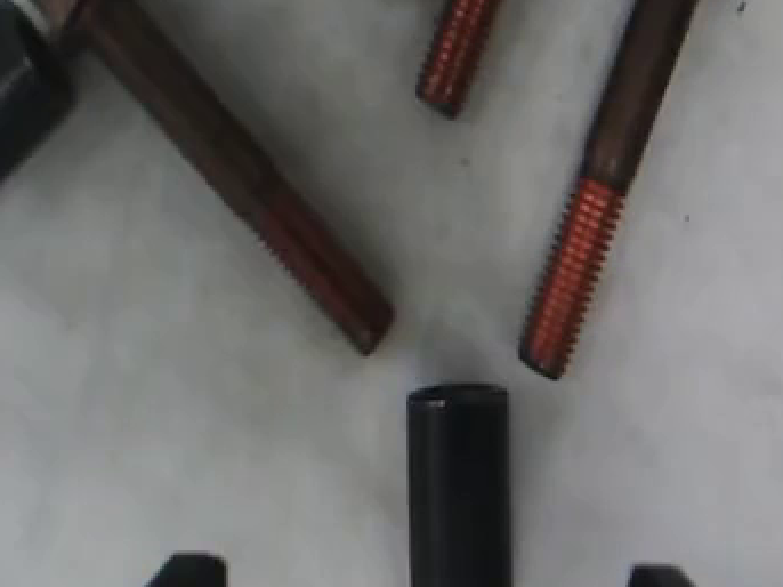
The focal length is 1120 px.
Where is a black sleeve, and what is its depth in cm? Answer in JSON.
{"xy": [459, 526], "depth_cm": 16.5}
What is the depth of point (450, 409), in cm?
16.3
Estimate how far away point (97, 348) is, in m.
0.173
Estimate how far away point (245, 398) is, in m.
0.175
